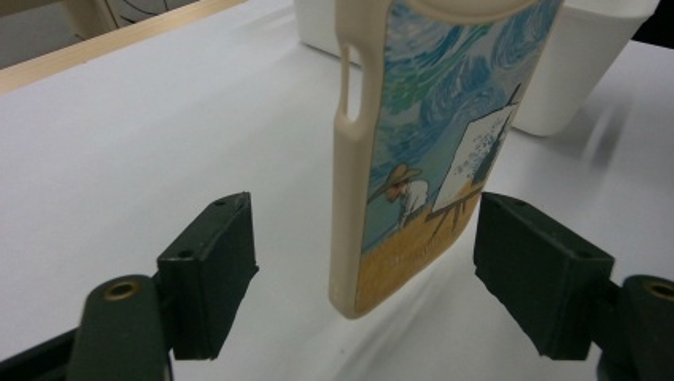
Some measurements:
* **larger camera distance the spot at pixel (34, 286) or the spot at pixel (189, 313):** spot at pixel (34, 286)
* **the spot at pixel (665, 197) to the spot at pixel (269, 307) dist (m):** 0.260
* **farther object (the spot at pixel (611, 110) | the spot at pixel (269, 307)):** spot at pixel (611, 110)
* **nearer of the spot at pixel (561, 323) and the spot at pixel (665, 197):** spot at pixel (561, 323)
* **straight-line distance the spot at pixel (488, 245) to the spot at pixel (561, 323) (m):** 0.028
